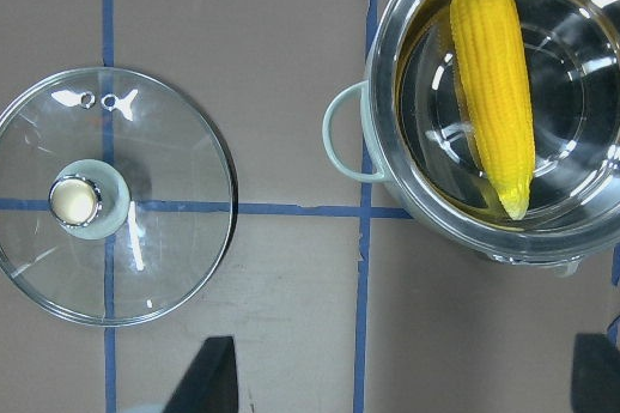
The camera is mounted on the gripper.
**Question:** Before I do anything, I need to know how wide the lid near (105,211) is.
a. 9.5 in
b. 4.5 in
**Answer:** a

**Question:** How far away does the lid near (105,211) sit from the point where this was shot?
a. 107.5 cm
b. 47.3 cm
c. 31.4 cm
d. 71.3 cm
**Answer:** b

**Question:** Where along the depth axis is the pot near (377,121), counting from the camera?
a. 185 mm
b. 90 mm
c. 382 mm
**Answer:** c

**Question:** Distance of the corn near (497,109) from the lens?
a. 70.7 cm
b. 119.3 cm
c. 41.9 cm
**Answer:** c

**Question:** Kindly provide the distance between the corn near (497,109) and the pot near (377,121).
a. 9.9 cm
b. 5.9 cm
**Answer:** a

